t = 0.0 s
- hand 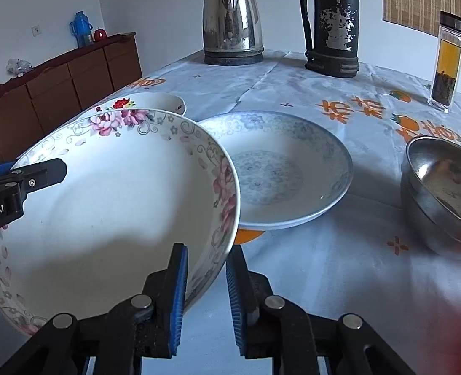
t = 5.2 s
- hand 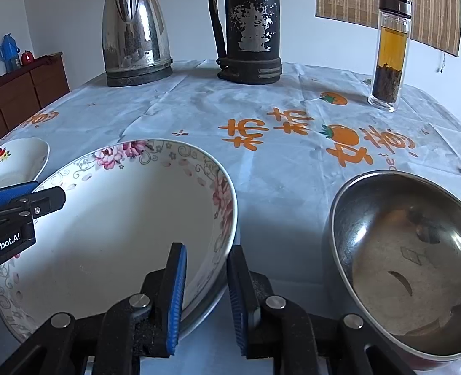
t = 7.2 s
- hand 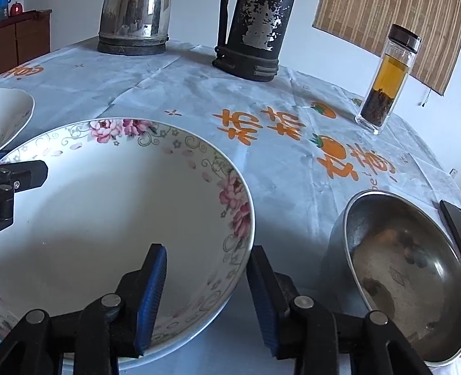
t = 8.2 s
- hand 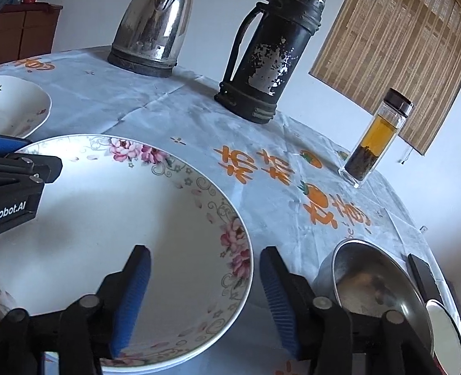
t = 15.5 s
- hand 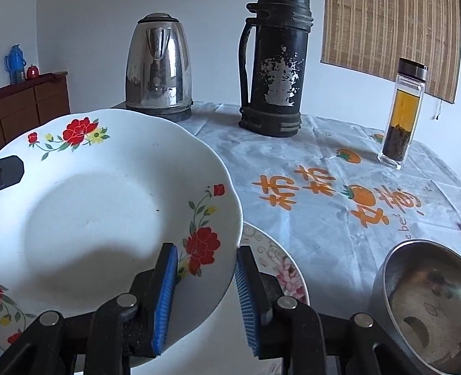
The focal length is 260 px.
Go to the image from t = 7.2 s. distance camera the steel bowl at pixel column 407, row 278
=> Around 14.6 centimeters.
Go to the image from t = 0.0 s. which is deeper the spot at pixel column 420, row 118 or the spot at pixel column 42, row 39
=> The spot at pixel column 42, row 39 sits farther back.
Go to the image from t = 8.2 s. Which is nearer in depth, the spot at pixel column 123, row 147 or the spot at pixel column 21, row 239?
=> The spot at pixel column 21, row 239, it seems.
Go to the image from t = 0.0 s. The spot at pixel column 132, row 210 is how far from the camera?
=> Its depth is about 16.9 centimeters.
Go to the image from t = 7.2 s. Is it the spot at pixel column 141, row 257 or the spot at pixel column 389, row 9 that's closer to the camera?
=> That would be the spot at pixel column 141, row 257.
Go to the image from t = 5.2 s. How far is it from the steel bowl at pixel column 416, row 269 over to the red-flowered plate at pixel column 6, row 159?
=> Around 44.6 centimeters.
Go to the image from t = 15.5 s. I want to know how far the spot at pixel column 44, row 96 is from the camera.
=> Roughly 168.8 centimeters.
